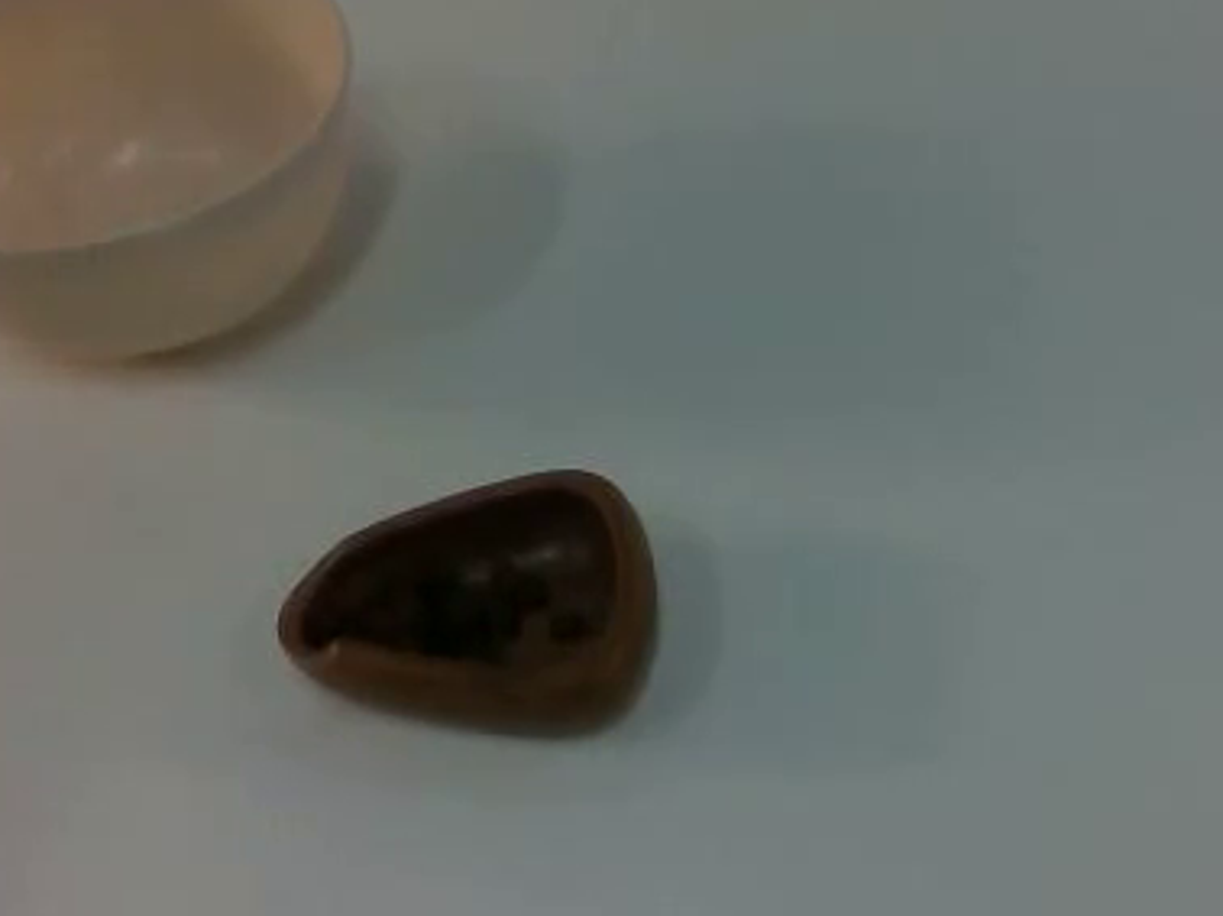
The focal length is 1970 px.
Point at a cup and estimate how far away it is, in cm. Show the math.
Pixel: (477, 606)
Edge pixels: (279, 637), (655, 590)
Apparent size = √((655 − 279)² + (637 − 590)²) = 379 px
Physical size ≈ 9.4 cm
Depth = focal length × physical size ÷ apparent size = 1970 × 9.4 ÷ 379 = 48.9 cm
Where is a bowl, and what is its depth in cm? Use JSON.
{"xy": [101, 147], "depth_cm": 62.6}
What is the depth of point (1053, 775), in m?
0.47
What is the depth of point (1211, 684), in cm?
48.0
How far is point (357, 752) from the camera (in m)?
0.49
